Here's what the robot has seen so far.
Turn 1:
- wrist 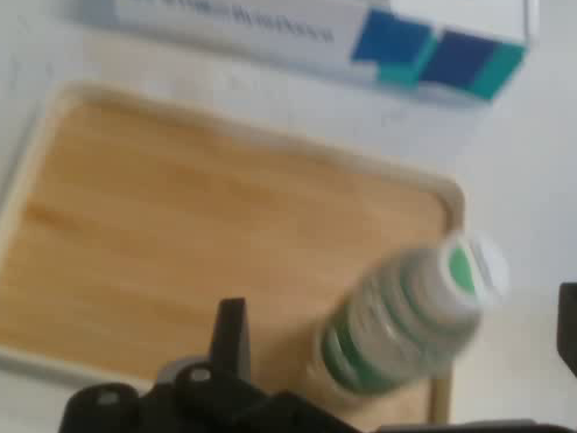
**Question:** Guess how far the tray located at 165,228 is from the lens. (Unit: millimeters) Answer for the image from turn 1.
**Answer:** 472 mm

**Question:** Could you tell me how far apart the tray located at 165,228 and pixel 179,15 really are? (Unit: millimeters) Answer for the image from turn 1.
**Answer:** 160 mm

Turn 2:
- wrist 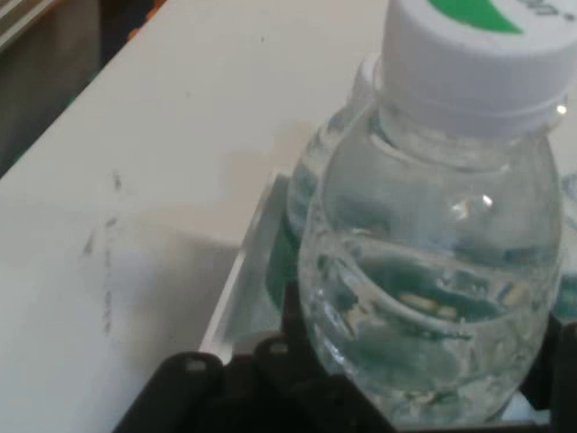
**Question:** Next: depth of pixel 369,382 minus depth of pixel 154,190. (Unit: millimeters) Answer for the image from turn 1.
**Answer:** -94 mm

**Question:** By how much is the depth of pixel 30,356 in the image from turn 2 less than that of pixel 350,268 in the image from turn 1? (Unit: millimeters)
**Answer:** 112 mm

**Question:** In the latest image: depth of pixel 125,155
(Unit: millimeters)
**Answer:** 479 mm

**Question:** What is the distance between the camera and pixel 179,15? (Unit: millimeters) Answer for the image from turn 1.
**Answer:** 511 mm

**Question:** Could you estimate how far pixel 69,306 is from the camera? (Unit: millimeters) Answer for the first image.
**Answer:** 441 mm

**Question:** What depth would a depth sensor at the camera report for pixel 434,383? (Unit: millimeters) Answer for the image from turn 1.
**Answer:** 469 mm

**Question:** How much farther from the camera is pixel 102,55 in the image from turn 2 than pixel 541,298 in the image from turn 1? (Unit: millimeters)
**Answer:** 546 mm

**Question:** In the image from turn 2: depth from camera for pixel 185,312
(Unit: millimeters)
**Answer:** 411 mm

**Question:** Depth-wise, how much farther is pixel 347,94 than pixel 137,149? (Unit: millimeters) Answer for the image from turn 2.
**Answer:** 84 mm

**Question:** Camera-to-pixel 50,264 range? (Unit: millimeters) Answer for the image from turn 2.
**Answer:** 413 mm

